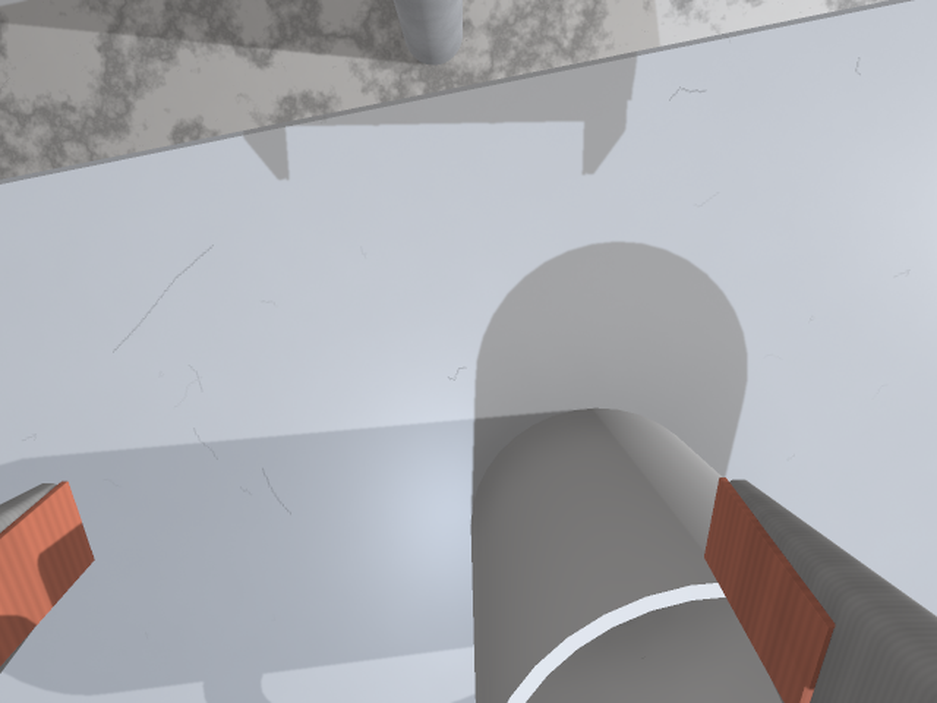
- Do I correct left or right to get aligned with the mug?
= right
- How far the fingers are from pixel column 877, row 322? Answer in centimeters.
= 19.4
- For the next grasp on pixel column 489, row 429, shift left or shift right?
= right
- Please tell me how far I should go up or down in the end effector's frame to center on the mug. Answer in centimeters.
= down 2.9
- Relative to my fingertips, how far to the side is pixel column 757, row 341? Answer in centimeters.
= right 11.2
- How far away from the viewer does the mug sit? Answer in centimeters.
= 10.9
